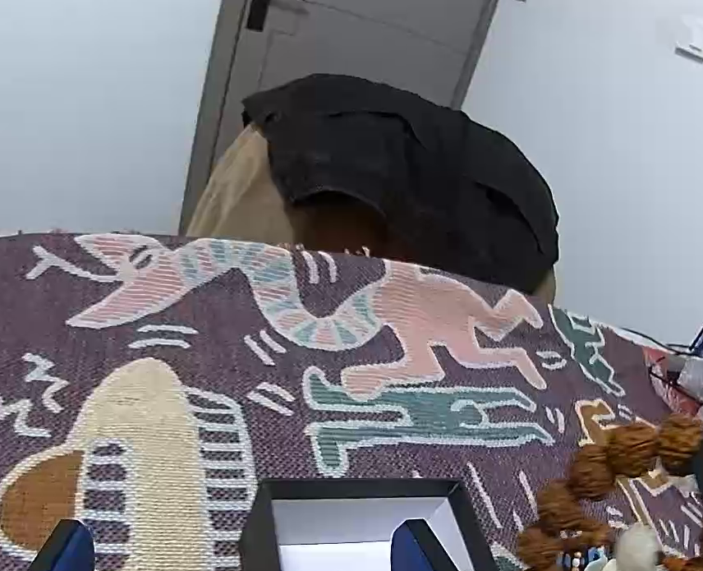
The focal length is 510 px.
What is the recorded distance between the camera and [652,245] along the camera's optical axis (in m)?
1.05

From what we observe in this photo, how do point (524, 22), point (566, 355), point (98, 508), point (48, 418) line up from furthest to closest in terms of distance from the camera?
point (524, 22) → point (566, 355) → point (48, 418) → point (98, 508)

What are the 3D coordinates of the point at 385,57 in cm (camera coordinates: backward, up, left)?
(-160.5, 78.0, -14.8)

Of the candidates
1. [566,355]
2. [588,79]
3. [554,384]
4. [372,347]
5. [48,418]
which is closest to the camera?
[48,418]

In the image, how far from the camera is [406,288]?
0.47 metres

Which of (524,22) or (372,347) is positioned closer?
(372,347)

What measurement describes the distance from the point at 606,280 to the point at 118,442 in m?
1.21

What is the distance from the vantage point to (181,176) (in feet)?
5.29

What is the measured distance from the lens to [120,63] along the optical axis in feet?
4.36

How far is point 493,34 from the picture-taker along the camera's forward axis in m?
1.61

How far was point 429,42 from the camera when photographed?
1.62 m

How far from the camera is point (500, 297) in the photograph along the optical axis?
52.2cm

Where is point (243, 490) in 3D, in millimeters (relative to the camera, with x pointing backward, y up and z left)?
(-254, -111, 57)

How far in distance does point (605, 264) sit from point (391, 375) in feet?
3.31

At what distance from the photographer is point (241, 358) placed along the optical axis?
1.140 ft

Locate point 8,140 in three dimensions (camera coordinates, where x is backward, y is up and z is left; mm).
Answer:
(-1297, 525, 1034)

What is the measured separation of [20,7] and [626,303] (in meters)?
1.80

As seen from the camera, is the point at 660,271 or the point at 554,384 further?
the point at 660,271

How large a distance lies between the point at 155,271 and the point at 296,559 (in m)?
0.25

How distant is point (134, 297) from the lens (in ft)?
1.18

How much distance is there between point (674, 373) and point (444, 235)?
39.0 cm

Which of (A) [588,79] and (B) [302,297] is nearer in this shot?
(B) [302,297]

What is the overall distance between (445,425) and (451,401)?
3.2 cm
